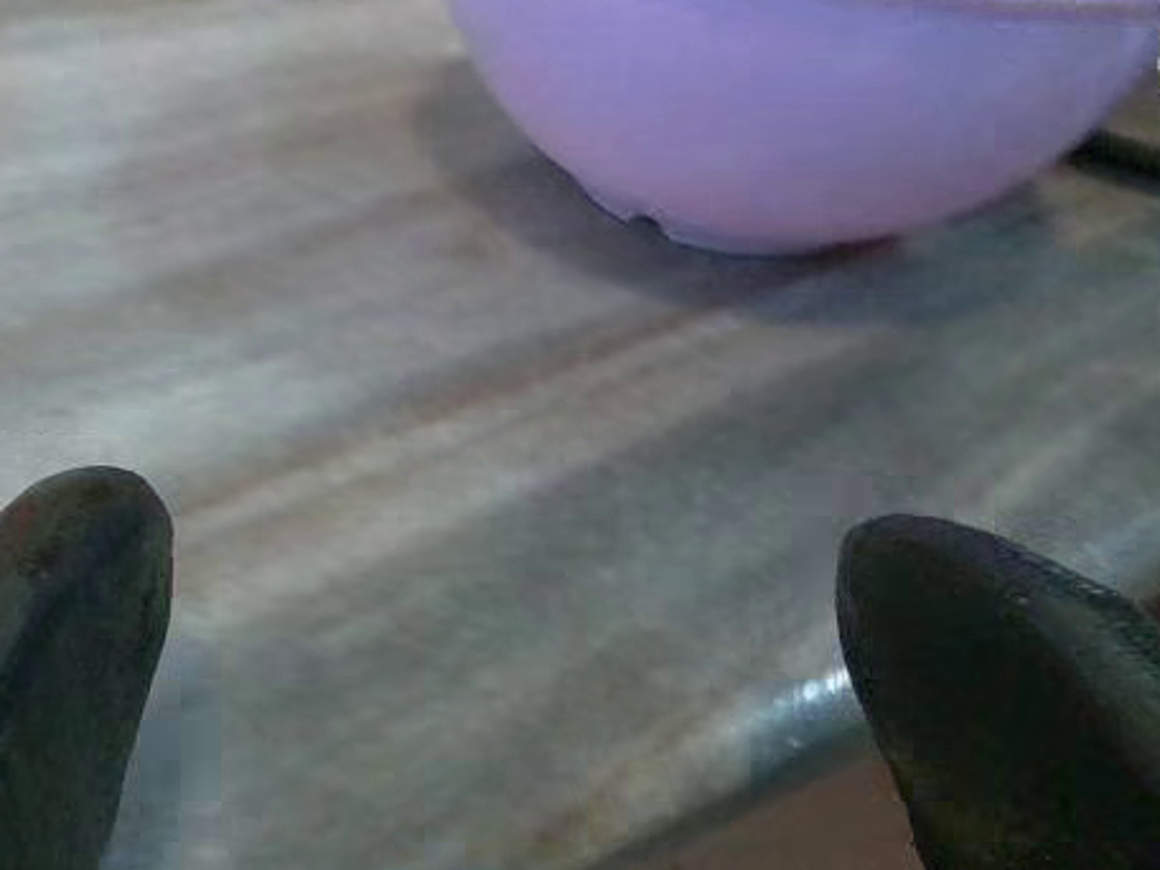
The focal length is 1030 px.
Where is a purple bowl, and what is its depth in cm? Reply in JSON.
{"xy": [789, 57], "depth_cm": 14.8}
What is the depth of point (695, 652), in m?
0.13
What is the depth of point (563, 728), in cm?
11.8
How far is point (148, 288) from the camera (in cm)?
17.2
